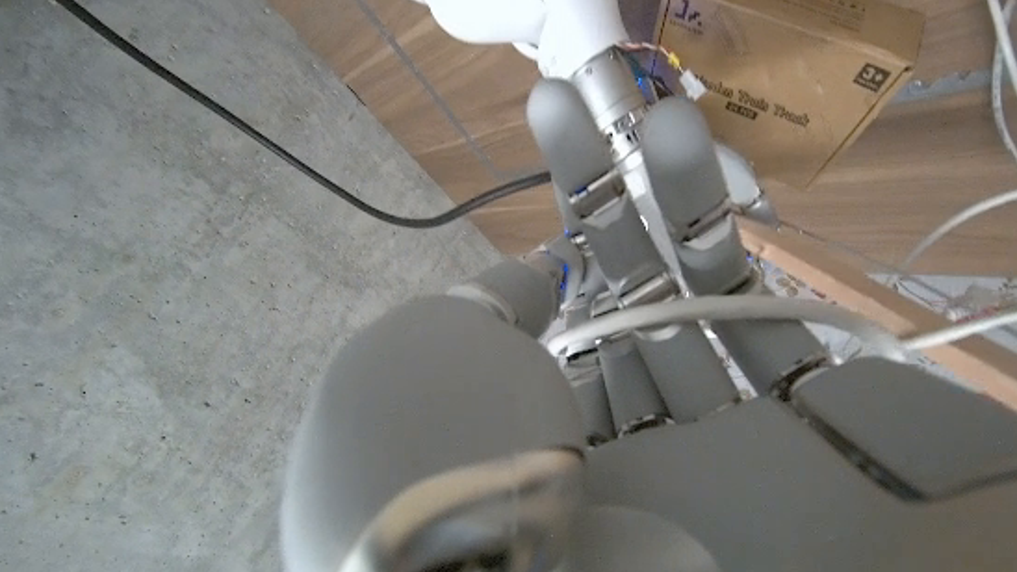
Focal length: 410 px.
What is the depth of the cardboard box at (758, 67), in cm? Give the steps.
Real span ≈ 20.3 cm
Opposite edges: (657, 33), (881, 108)
Apparent span = √((881 − 657)² + (108 − 33)²) = 236 px
Distance = focal length × real span / apparent span = 410 × 20.3 / 236 = 35.3 cm
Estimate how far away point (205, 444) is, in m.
0.745
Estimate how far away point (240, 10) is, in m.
0.728
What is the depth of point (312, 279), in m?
0.837
